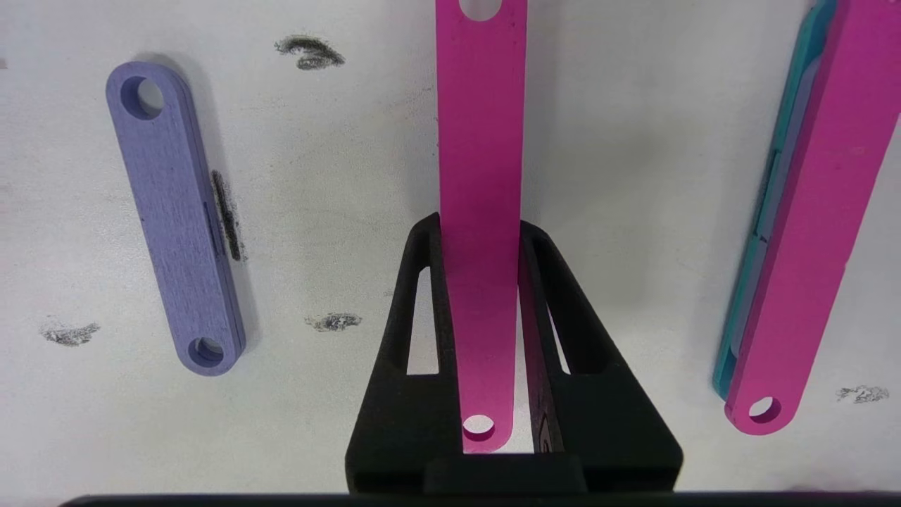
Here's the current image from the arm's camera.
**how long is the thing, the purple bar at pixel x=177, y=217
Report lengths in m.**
about 0.087 m

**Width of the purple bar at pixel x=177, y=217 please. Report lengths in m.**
about 0.020 m

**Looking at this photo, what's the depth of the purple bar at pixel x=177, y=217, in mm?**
about 121 mm

